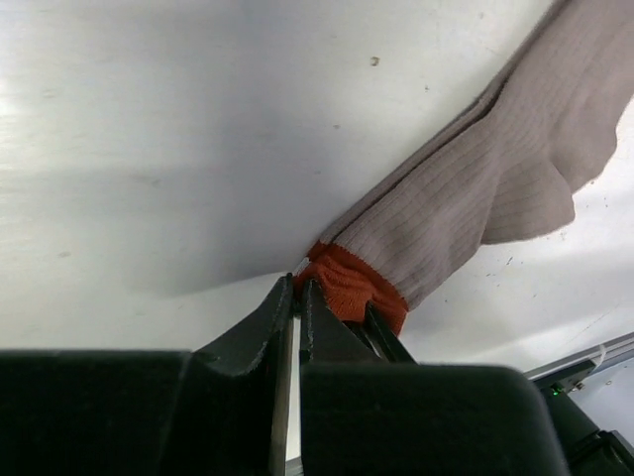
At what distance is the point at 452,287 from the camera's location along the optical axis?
0.751 feet

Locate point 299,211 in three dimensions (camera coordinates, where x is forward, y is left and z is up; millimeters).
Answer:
(145, 6, 11)

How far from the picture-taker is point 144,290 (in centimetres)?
13.7

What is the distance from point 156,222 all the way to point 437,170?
0.350 ft

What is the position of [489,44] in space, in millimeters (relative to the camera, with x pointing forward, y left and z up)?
(133, -60, 68)

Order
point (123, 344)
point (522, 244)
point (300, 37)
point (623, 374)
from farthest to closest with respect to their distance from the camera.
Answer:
point (623, 374)
point (522, 244)
point (123, 344)
point (300, 37)

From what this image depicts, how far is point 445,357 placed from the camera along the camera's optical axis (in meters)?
0.293

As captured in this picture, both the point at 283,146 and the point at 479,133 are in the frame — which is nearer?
the point at 283,146

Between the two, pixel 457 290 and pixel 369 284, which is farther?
pixel 457 290

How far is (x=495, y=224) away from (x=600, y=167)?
0.217 ft

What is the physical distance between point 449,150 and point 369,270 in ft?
0.190

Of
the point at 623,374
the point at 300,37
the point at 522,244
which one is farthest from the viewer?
the point at 623,374

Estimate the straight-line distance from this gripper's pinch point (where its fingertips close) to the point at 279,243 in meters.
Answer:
0.018

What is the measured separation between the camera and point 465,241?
188 millimetres

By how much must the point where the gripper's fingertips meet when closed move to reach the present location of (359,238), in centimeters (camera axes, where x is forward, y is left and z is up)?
(0.7, -2.3, 1.8)

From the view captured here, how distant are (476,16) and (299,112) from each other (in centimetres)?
6.6

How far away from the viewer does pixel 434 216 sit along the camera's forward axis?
163mm

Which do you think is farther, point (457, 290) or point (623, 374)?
point (623, 374)

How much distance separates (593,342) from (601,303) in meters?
0.116

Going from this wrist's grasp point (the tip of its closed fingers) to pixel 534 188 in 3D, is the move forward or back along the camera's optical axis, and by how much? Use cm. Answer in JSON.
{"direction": "forward", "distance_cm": 2.9}

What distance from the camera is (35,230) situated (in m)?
0.109

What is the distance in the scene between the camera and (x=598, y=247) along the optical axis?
0.284 metres

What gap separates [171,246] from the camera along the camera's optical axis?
5.15 inches

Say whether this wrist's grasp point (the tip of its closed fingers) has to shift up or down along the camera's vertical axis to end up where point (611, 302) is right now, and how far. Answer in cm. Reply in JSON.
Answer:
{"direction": "down", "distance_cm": 4.5}

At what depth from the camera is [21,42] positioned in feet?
0.271

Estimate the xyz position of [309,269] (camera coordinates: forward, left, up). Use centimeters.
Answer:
(15.3, 0.2, -1.1)
